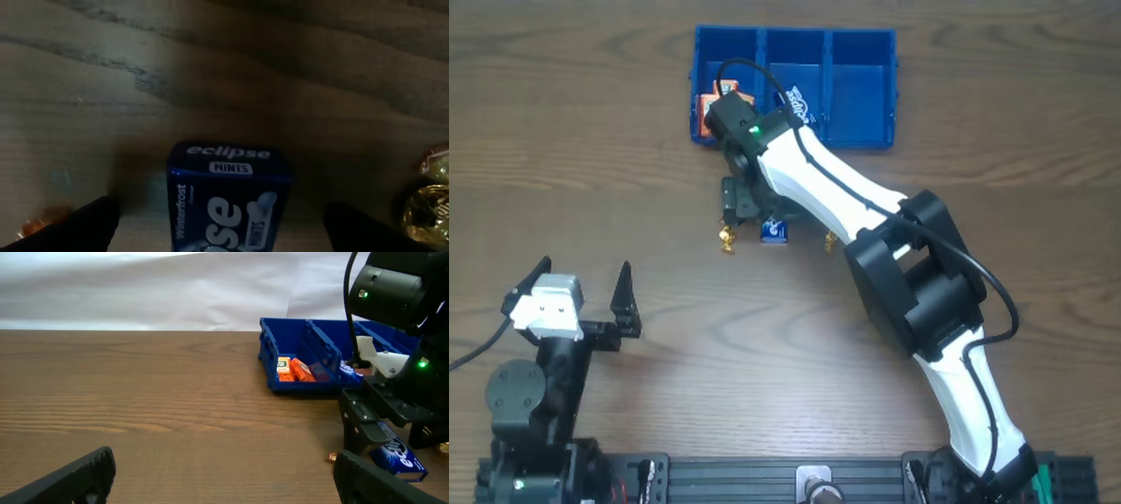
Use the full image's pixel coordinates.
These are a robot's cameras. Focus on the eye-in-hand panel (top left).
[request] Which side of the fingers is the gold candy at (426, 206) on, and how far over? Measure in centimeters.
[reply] It's 8.1 centimeters right.
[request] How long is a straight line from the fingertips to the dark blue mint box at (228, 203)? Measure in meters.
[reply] Approximately 0.030 meters.
